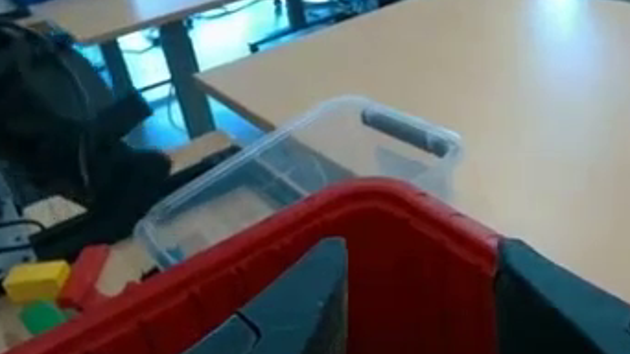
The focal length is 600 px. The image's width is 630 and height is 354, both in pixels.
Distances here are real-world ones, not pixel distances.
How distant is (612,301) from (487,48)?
3.211ft

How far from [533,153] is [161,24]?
1457 mm

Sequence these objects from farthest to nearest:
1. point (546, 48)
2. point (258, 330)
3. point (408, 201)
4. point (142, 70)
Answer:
point (142, 70) > point (546, 48) > point (408, 201) > point (258, 330)

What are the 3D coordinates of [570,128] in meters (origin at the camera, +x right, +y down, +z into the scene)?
(0.326, -0.062, 0.733)

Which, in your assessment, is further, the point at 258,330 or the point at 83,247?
the point at 83,247

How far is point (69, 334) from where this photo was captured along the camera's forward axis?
33.9cm

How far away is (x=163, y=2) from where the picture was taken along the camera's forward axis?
2.011m

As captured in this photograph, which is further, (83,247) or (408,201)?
(83,247)

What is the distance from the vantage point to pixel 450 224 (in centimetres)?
36.3

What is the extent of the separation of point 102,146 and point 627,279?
0.478 metres

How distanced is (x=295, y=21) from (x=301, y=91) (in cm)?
256.6

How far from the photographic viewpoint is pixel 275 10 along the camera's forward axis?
145.97 inches

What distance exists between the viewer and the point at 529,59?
36.45 inches

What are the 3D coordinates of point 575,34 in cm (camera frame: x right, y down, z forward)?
(44.8, -24.6, 98.2)

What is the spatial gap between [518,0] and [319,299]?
1.232 meters

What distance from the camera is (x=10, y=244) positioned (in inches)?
29.59

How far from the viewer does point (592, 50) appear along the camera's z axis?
913 mm

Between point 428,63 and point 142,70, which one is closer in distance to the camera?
point 428,63

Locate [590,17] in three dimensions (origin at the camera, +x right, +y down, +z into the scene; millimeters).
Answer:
(502, -290, 1036)

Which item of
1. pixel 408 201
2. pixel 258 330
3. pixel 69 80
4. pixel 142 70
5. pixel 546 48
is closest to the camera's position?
pixel 258 330

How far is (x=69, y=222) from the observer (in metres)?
0.796

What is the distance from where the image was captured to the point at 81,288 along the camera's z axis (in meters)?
0.648
